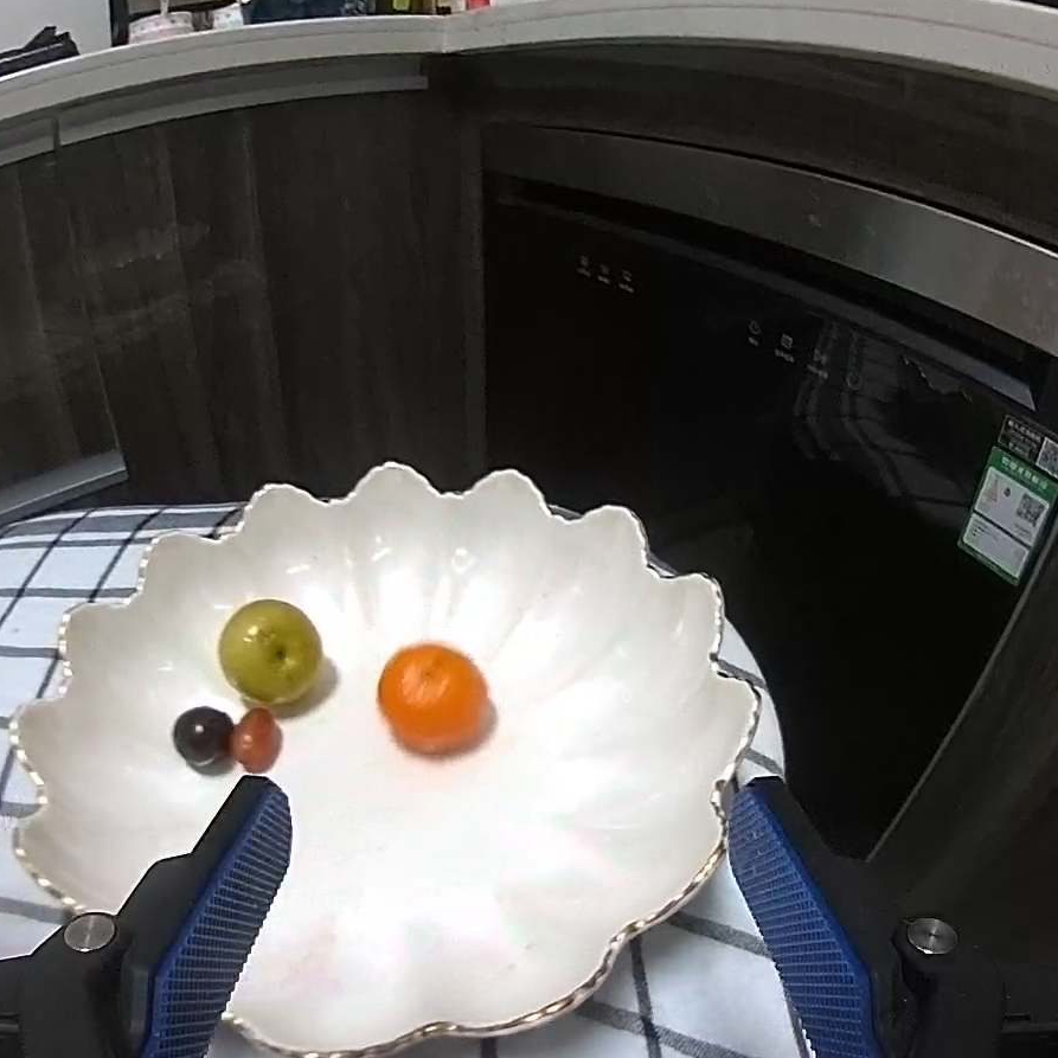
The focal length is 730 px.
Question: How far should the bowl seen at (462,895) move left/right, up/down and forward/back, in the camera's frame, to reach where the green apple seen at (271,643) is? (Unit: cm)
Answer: left by 8.6 cm; up by 8.9 cm; forward by 5.2 cm

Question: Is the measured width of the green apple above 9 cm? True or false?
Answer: false

